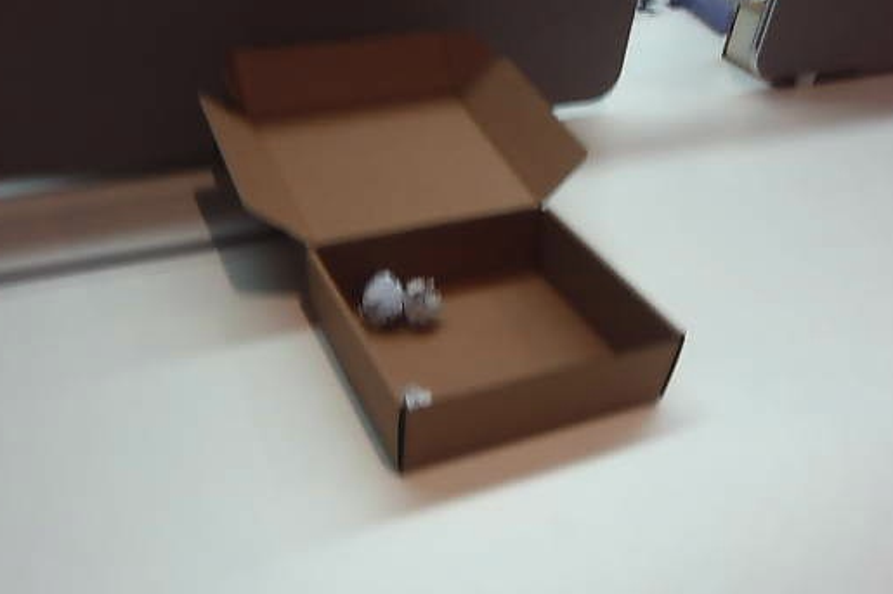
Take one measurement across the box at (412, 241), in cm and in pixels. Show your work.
True size ~ 25.3 cm
Endpoints: (309, 297), (583, 151)
Size in pixels = sqrt((583 - 309)**2 + (297 - 151)**2) = 310 px
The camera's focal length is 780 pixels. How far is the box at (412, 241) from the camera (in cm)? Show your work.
Depth = focal length * true size / size in pixels = 780 * 25.3 / 310 = 63.7 cm
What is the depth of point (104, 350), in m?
0.567
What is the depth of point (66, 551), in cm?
44.2
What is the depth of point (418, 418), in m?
0.464
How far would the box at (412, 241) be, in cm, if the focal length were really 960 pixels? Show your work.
Depth = focal length * true size / size in pixels = 960 * 25.3 / 310 = 78.3 cm
